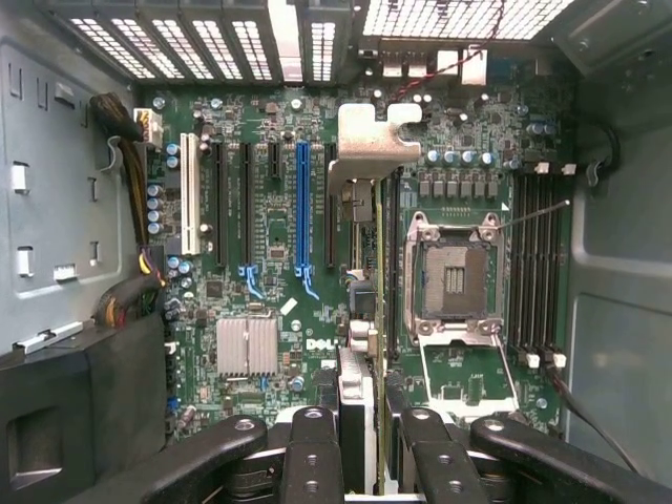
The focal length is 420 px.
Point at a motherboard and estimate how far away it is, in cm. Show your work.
Location: (271, 268)
Edges: (165, 252), (568, 245)
Span in pixels = sqrt((568 - 165)^2 + (252 - 245)^2) = 403 px
Physical span ≈ 30.8 cm
Distance = focal length * physical span / span in pixels = 420 * 30.8 / 403 = 32.1 cm
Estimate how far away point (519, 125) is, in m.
0.312
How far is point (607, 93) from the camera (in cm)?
28.1
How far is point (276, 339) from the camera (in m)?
0.312
